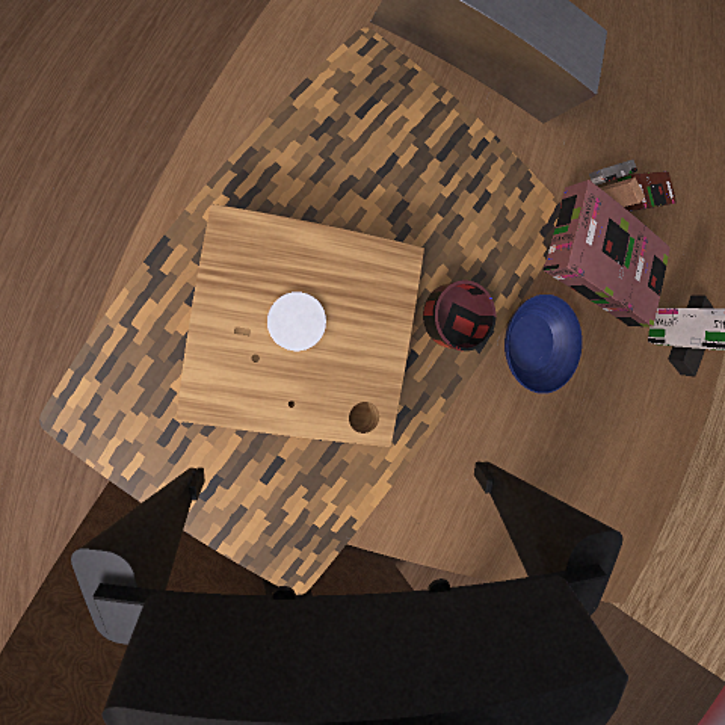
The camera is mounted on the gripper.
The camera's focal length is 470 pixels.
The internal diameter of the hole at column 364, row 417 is 28 mm.
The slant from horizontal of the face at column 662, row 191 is 0 degrees.
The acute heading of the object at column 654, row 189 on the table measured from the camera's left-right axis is 15 degrees.
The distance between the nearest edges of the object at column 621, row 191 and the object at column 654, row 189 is 31 mm.
